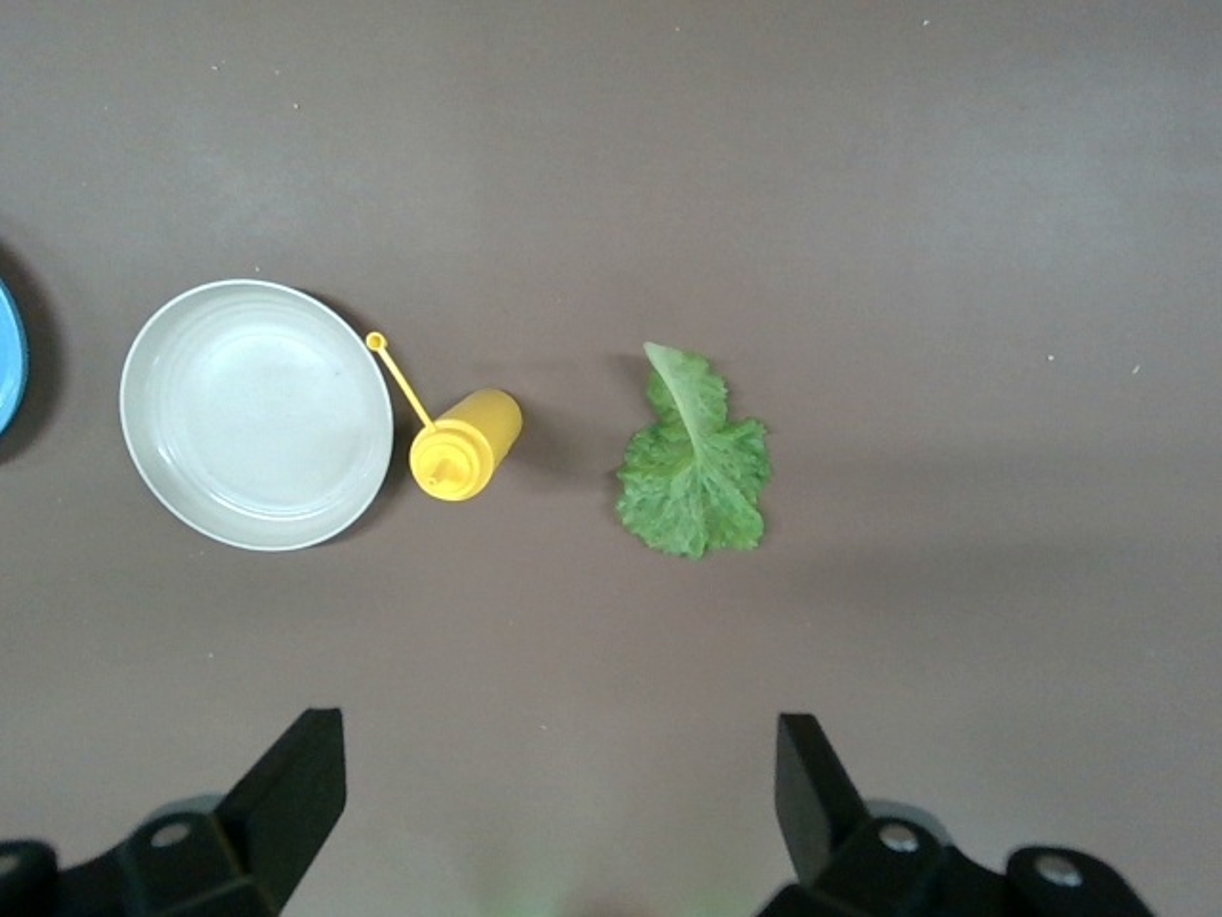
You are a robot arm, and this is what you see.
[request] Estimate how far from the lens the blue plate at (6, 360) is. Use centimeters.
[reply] approximately 53.1 cm
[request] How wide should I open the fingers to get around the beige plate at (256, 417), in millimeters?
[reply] approximately 197 mm
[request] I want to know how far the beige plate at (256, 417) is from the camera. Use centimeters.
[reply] approximately 55.0 cm
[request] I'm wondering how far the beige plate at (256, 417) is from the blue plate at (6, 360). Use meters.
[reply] approximately 0.179 m
